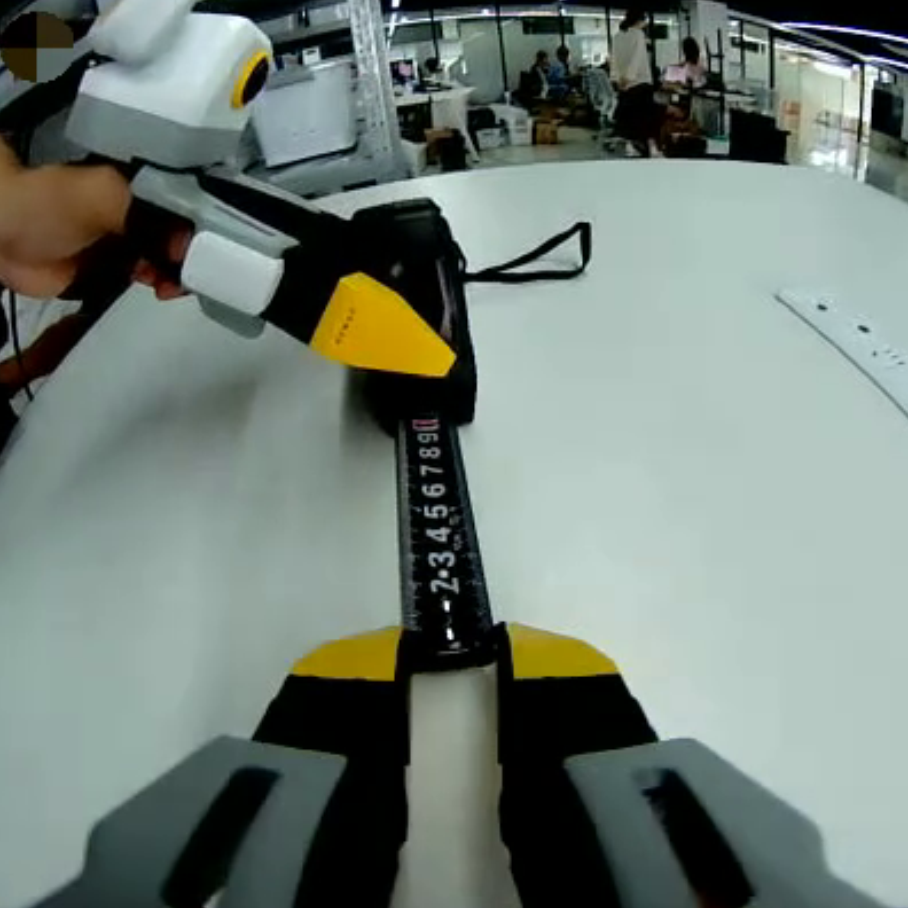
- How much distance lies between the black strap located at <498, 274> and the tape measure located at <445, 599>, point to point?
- 23.5 cm
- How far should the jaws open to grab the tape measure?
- 2.2 cm
